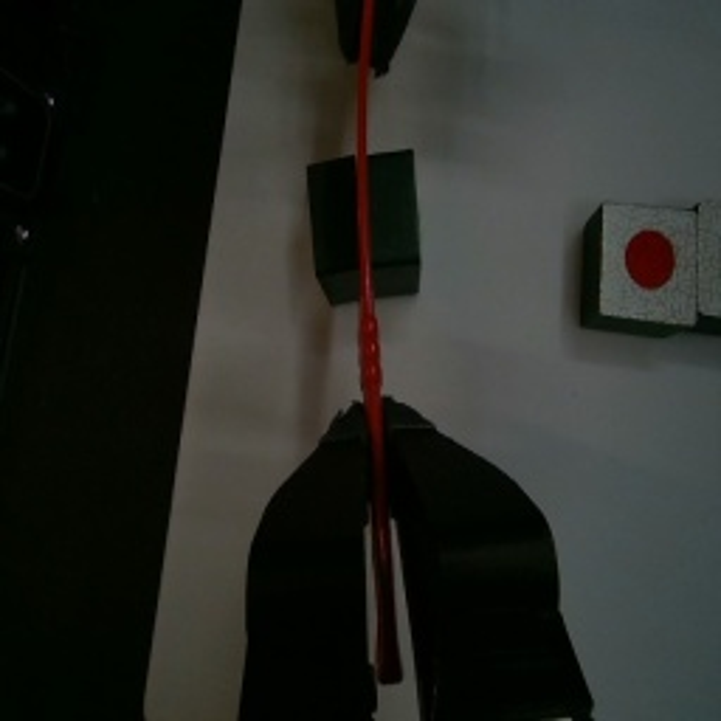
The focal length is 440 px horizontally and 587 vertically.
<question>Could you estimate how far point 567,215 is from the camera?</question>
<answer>About 177 mm.</answer>
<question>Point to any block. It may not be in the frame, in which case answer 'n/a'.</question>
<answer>392,218</answer>
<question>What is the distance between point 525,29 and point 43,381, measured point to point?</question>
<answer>About 235 mm.</answer>
